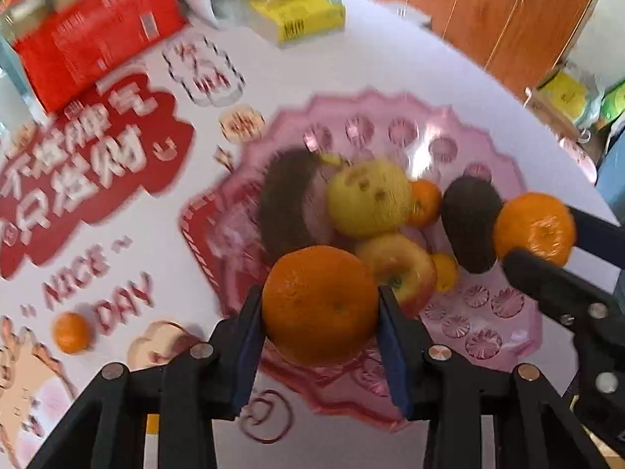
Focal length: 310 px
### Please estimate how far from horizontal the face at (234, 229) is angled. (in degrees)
44°.

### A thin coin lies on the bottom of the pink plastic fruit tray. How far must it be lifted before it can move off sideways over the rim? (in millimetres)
63 millimetres.

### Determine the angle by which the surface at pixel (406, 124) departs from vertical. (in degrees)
43°.

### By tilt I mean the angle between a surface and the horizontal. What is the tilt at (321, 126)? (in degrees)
48°.

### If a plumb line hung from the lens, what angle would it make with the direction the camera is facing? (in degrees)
25°.

